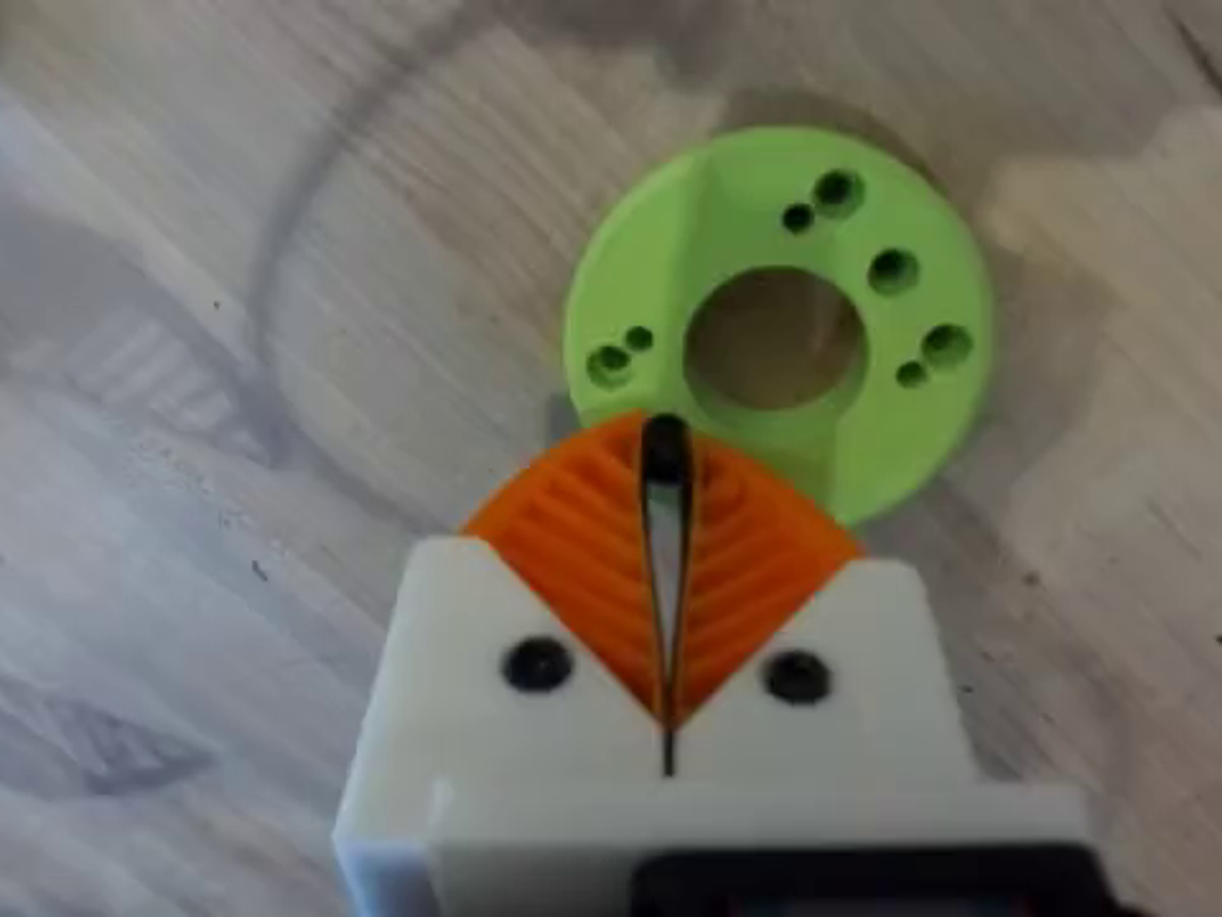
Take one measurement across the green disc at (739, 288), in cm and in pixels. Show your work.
True span ≈ 8.5 cm
Edge pixels: (593, 234), (984, 381)
Span in pixels = √((984 − 593)² + (381 − 234)²) = 418 px
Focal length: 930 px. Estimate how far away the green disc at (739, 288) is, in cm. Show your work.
Depth = focal length × true span / span in pixels = 930 × 8.5 / 418 = 18.9 cm
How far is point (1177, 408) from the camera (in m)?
0.209
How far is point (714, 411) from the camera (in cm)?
20.8
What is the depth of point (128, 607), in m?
0.256
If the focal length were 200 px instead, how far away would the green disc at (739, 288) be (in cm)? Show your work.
Depth = focal length × true span / span in pixels = 200 × 8.5 / 418 = 4.1 cm
